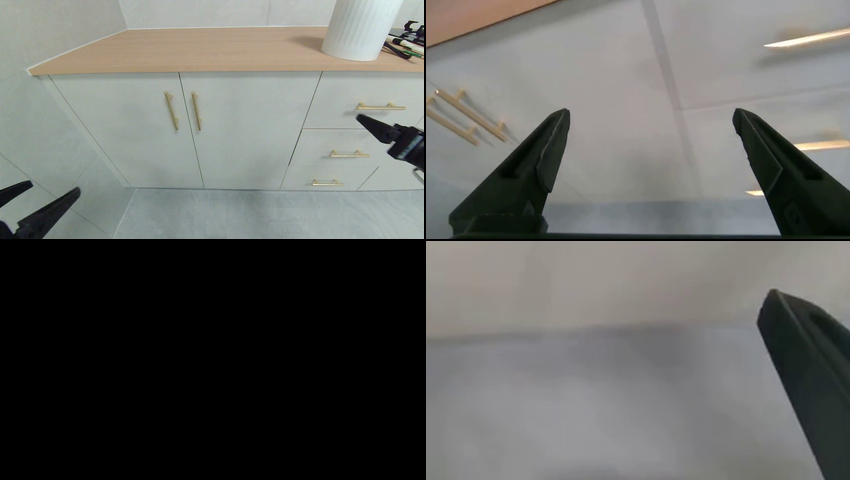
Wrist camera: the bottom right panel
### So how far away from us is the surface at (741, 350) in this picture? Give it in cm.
Estimated at 104.3 cm.

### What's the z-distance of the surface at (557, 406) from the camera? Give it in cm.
87.4 cm from the camera.

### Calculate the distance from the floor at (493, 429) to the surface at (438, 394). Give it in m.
Somewhere around 0.104 m.

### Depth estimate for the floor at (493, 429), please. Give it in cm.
The camera is 82.1 cm from the floor at (493, 429).

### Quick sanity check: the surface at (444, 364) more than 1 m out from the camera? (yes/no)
No.

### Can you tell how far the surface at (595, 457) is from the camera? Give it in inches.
Roughly 33.7 in.

